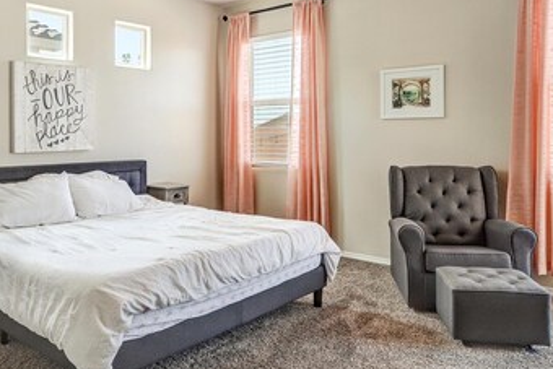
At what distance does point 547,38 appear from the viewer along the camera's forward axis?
13.8ft

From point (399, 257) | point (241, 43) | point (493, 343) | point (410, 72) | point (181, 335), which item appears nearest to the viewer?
point (181, 335)

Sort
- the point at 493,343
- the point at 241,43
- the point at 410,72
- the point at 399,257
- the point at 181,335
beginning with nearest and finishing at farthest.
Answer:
1. the point at 181,335
2. the point at 493,343
3. the point at 399,257
4. the point at 410,72
5. the point at 241,43

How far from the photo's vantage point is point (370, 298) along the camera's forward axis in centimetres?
420

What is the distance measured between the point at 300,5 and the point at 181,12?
4.60 ft

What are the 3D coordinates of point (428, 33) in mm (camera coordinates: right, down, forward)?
(1420, -1455, 4854)

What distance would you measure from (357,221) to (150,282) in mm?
3303

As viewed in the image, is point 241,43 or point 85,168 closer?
point 85,168

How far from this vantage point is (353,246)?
18.0ft

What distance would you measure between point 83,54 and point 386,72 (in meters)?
3.04

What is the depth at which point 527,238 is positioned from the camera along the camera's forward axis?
3921 millimetres

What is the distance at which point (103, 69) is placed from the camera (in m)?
4.80

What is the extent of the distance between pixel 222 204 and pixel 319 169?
1.60 meters

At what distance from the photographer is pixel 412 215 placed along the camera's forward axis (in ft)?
14.8

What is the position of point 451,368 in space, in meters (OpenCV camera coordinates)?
(0.95, 1.01, 3.05)

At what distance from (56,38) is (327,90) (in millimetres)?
2888

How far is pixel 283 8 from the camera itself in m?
5.70

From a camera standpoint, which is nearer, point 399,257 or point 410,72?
point 399,257

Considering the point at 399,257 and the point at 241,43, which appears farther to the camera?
the point at 241,43

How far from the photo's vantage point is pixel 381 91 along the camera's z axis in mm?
5169

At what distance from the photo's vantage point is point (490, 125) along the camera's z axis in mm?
4652

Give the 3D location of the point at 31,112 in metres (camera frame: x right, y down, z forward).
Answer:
(-2.22, -0.65, 4.19)

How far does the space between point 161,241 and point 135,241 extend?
18cm
